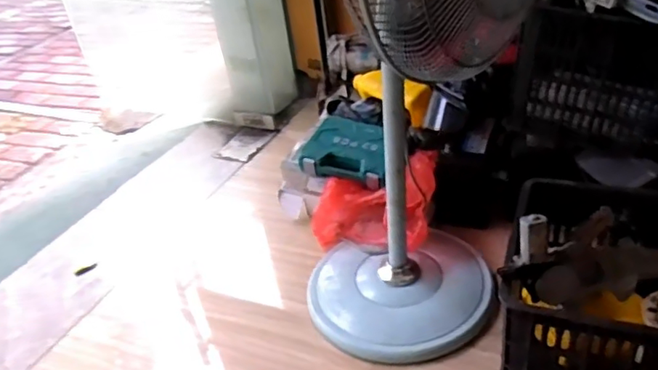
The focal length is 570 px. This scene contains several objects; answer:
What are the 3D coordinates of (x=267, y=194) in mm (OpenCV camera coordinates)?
(-176, 28, 1659)

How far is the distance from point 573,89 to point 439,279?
0.479 metres

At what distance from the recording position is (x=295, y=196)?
151.3cm

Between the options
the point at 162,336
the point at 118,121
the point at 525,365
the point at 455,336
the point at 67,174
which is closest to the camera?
the point at 525,365

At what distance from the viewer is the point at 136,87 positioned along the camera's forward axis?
8.366ft

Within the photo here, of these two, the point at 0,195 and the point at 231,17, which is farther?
the point at 0,195

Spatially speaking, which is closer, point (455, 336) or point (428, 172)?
point (455, 336)

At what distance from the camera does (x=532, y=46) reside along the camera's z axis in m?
1.156

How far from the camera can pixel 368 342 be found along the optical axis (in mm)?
1111

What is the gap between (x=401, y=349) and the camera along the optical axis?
108.9cm

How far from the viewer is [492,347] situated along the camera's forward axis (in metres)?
1.069

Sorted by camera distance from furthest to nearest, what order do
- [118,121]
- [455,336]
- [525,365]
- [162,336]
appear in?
1. [118,121]
2. [162,336]
3. [455,336]
4. [525,365]

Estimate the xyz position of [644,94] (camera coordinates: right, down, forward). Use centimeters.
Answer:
(61.6, -17.6, 108.5)

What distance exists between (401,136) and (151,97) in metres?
1.818

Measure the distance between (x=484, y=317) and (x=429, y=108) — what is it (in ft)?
1.644

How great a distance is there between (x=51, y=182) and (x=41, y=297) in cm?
88.7

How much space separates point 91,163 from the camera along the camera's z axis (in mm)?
2273

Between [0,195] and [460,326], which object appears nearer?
[460,326]

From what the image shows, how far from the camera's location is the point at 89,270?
1540 mm

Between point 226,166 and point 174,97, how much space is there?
0.786 metres

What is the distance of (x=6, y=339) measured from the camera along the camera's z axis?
1315 millimetres

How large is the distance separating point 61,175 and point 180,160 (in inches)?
23.94

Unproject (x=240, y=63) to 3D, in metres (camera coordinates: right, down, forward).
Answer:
(-0.321, -0.440, 2.101)
